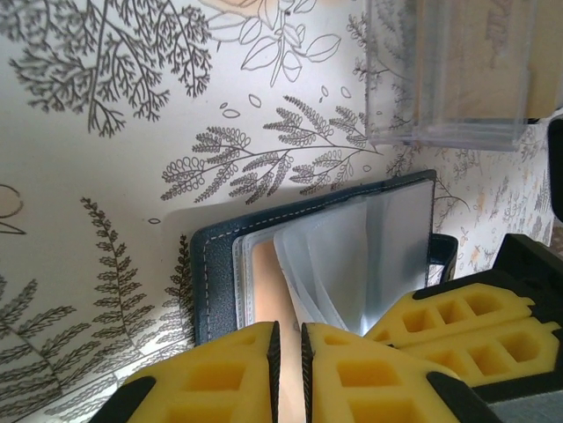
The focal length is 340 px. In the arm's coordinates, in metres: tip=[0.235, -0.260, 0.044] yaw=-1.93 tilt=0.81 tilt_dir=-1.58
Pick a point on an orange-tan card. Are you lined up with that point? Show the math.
Orange-tan card: at (264, 282)
Spot straight below the gripper: (233, 306)
Offset right in the image ~ 0.015 m
Offset up in the image ~ 0.002 m
Image right, in the arm's axes = (cos(yaw), sin(yaw)) = (cos(-1.93), sin(-1.93)) = (-0.352, -0.936)
Image up, in the arm's axes = (-sin(yaw), cos(yaw)) = (0.936, -0.352)
Move = offset right * image right + offset up * image up = 0.015 * (-0.352, -0.936) + 0.002 * (0.936, -0.352) = (-0.003, -0.015) m
Goal = tip + move = (0.235, -0.260) + (-0.003, -0.015) = (0.232, -0.275) m
Length of the move = sqrt((-0.003)**2 + (-0.015)**2) = 0.015 m
Lined up (within 0.02 m)? 0.015 < 0.02, so yes
